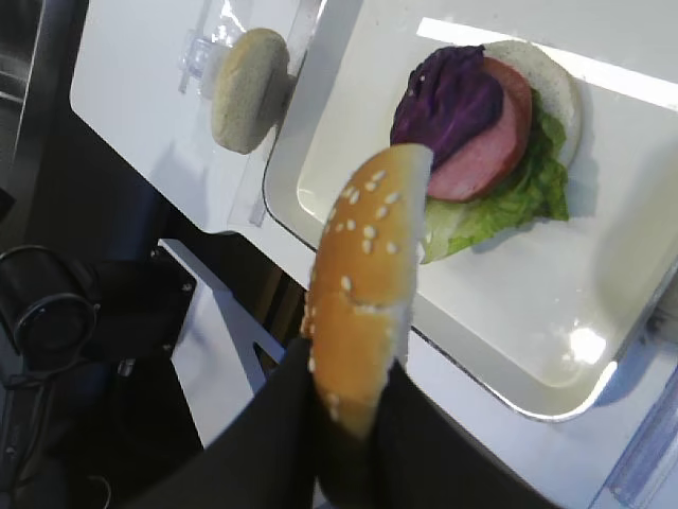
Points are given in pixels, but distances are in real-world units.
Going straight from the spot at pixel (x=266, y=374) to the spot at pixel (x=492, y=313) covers 335 millimeters.
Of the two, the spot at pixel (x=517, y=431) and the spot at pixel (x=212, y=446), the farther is the spot at pixel (x=517, y=431).
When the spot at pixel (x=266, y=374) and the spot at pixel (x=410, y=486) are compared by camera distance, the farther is the spot at pixel (x=266, y=374).
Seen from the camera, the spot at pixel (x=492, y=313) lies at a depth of 277 millimeters.
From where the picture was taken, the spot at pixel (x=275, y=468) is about 70 millimeters away.
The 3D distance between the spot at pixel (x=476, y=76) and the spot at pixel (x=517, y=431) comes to 177 millimeters.
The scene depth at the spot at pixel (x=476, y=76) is 242 millimeters.
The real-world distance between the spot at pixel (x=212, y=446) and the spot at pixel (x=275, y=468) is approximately 12 millimeters.
